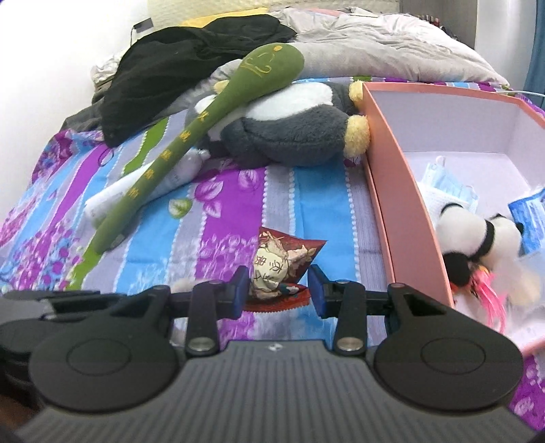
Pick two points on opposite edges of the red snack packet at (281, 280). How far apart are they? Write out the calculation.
True size: about 4.9 cm
Edges: (275, 310), (292, 236)
Apparent size = sqrt((292 - 275)^2 + (310 - 236)^2) = 76 px
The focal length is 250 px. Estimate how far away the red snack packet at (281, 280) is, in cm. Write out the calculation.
Depth = focal length * true size / apparent size = 250 * 4.9 / 76 = 16.1 cm
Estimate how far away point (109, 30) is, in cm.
125.0
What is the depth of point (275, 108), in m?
0.32
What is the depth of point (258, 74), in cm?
32.0
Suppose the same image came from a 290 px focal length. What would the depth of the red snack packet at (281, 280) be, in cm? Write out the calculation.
Depth = focal length * true size / apparent size = 290 * 4.9 / 76 = 18.7 cm
